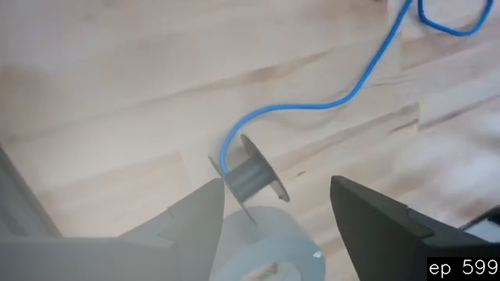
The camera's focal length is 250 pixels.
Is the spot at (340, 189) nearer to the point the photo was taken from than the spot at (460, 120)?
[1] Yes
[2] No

1

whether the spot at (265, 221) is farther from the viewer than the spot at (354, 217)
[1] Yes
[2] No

1

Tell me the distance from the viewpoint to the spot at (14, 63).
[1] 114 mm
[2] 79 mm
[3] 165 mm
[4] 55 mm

3

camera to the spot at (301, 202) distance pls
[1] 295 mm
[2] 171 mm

1

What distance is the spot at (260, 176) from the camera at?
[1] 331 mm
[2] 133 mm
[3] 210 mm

3

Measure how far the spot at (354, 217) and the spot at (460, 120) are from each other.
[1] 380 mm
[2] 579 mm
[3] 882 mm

1

